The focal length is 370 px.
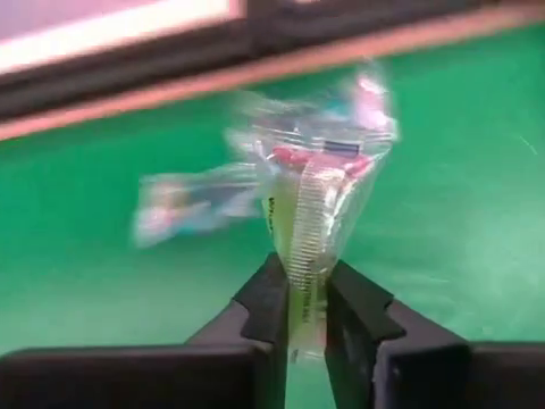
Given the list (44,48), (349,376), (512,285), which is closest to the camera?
(349,376)

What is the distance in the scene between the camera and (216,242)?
0.19m

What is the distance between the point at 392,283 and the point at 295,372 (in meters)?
0.07

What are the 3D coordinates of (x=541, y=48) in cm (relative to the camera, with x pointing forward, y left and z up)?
(17.3, -12.6, 7.3)

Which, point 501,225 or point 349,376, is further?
point 501,225

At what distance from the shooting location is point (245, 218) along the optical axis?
18.6cm

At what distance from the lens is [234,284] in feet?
0.61

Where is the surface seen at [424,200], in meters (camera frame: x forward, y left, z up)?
(0.177, -0.073, 0.002)

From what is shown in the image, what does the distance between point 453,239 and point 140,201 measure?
15.7 cm

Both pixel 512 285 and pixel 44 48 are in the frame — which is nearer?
pixel 512 285

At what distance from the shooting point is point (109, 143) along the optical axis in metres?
0.20

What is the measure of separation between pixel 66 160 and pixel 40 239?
0.147ft

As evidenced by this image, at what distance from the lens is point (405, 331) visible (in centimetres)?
6.2

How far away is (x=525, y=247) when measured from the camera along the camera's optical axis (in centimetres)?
17.1

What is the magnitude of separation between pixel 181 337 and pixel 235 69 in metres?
0.14

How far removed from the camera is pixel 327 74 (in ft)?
0.60

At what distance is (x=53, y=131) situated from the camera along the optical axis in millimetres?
200
